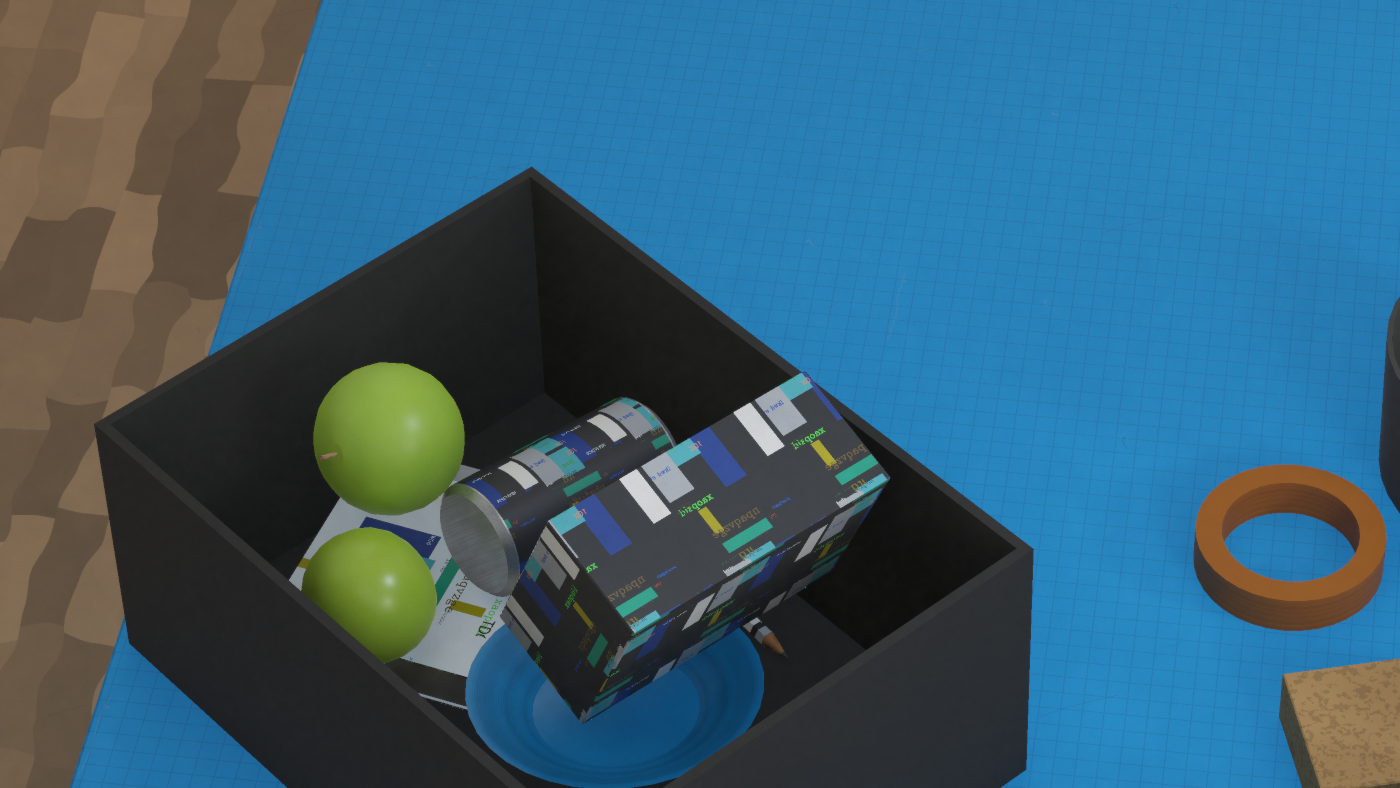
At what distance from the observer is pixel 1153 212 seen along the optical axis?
9.437ft

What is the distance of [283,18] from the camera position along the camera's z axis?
13.532 feet

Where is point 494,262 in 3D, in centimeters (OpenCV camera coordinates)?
(-11.5, -7.3, 267.7)

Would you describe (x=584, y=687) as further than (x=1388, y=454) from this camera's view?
No

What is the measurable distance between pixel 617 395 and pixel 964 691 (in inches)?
13.09

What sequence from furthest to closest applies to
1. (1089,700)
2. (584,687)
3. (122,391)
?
1. (122,391)
2. (1089,700)
3. (584,687)

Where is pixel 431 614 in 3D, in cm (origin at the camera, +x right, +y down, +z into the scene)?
(-14.1, 11.6, 251.6)

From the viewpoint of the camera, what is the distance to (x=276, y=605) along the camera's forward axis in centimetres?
245.4

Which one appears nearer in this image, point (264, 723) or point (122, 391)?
point (264, 723)

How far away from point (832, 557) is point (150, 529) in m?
0.36

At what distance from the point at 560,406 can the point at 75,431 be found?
1.08 m

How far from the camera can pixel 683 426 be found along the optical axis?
2661 mm

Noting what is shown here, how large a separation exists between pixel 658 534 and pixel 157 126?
5.602ft

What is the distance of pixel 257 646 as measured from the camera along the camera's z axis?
8.206 ft

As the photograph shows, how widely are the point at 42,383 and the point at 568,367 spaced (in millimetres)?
1162

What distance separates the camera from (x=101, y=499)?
12.184 feet

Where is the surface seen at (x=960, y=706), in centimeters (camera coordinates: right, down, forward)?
(13.5, 16.1, 247.8)

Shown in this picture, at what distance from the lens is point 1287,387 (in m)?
2.77

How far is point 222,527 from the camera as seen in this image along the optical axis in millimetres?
2469

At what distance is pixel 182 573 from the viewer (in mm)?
2533

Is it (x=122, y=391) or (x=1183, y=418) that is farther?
(x=122, y=391)

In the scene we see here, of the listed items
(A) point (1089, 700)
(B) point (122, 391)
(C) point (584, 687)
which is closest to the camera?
(C) point (584, 687)

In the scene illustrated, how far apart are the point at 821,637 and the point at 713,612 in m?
0.20
